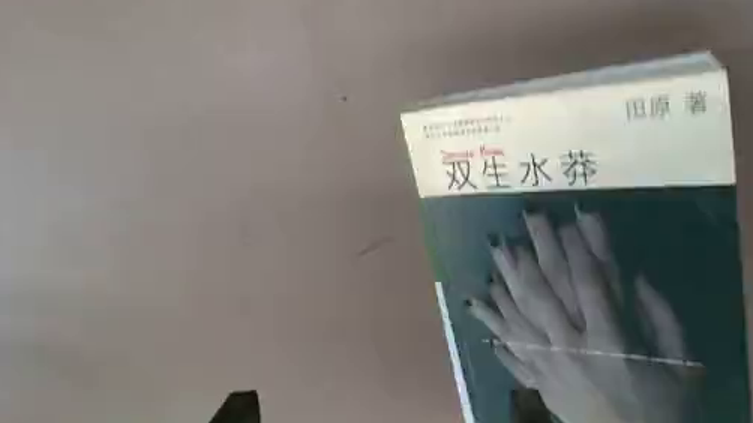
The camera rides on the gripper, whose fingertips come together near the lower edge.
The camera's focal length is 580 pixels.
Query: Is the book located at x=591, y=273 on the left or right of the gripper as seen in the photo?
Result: Right
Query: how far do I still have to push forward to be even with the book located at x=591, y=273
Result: 15.2 centimetres
